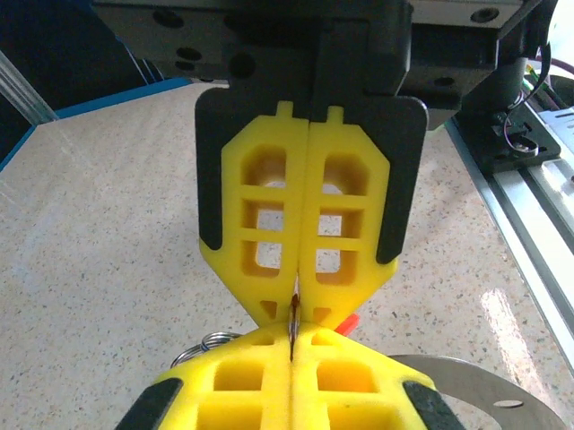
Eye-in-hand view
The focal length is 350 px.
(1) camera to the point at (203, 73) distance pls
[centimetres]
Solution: 10.6
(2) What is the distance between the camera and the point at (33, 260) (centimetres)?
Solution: 42.4
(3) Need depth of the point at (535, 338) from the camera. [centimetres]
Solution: 23.2
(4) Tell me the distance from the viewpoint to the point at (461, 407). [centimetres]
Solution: 21.9
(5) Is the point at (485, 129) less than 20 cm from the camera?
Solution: no
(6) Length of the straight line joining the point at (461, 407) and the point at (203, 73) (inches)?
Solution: 9.5
